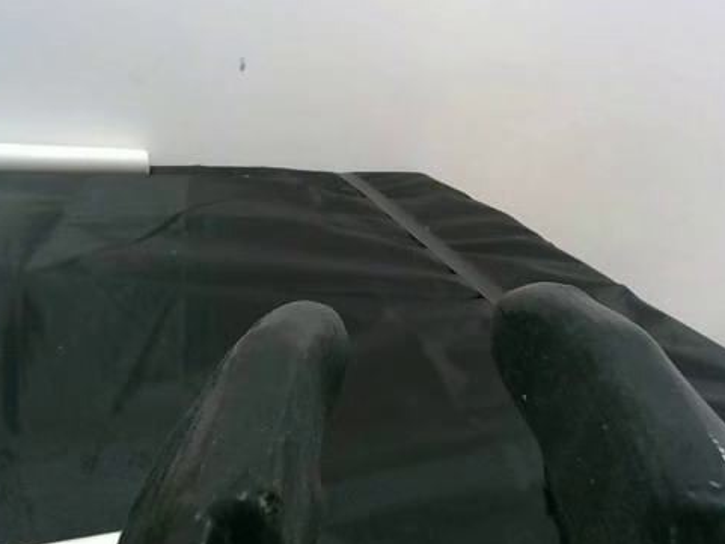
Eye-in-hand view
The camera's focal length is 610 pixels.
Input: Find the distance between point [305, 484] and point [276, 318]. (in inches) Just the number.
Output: 1.0
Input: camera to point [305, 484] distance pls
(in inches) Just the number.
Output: 2.6
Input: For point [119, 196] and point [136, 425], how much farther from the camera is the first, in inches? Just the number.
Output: 10.8
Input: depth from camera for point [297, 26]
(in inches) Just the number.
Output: 22.0
